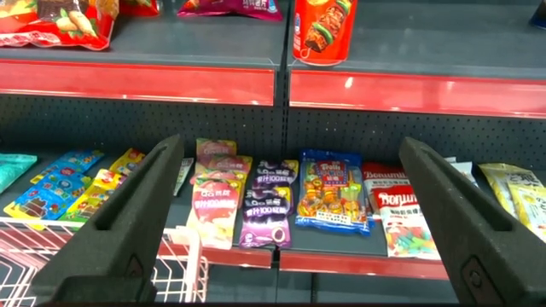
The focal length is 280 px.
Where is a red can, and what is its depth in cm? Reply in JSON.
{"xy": [325, 16], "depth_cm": 27.2}
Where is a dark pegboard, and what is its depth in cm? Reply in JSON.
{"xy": [479, 139], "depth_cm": 72.4}
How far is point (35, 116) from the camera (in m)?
0.745
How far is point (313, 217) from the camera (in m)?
0.608
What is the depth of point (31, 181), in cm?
71.4
